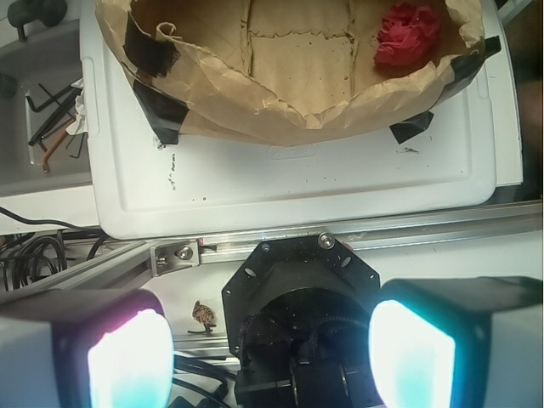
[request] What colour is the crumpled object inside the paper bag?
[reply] It is a pinkish red.
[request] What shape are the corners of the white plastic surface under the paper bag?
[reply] Rounded.
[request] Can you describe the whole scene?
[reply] An open brown paper bag, held down with black tape, sits on a white plastic surface with a crumpled object inside it. Below it are metal rails and a black mount, with two glowing gripper fingers at the bottom corners. At the left there is a grey container holding some tools, with black cables beneath it.
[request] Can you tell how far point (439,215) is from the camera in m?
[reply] 0.287
